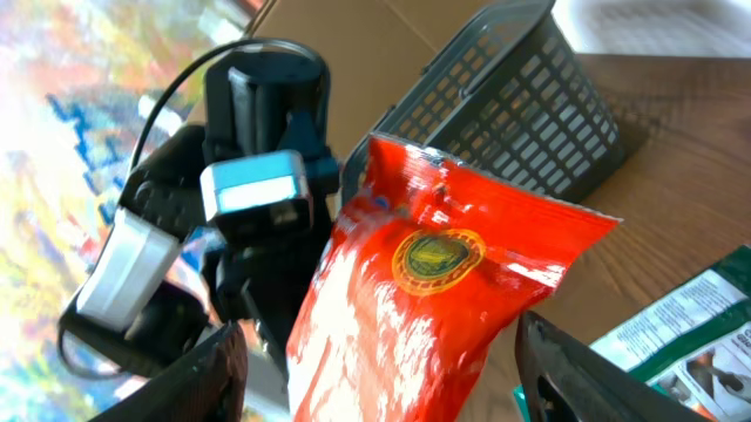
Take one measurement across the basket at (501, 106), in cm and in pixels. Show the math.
Physical size ≈ 36.8 cm
Edges: (443, 48), (592, 188)
Size in pixels = √((592 − 443)² + (188 − 48)²) = 204 px
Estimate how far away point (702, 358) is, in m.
0.35
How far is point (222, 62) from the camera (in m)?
0.23
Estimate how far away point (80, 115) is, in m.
0.90
